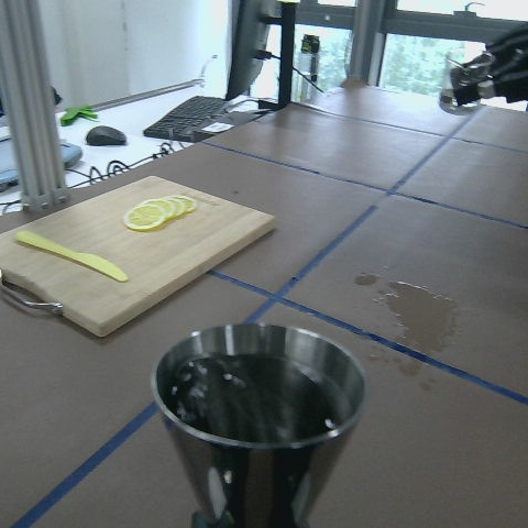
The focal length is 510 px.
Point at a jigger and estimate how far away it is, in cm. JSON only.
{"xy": [238, 371], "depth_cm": 19.3}
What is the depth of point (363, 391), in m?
0.170
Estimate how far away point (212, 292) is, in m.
0.587
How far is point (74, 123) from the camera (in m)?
1.486
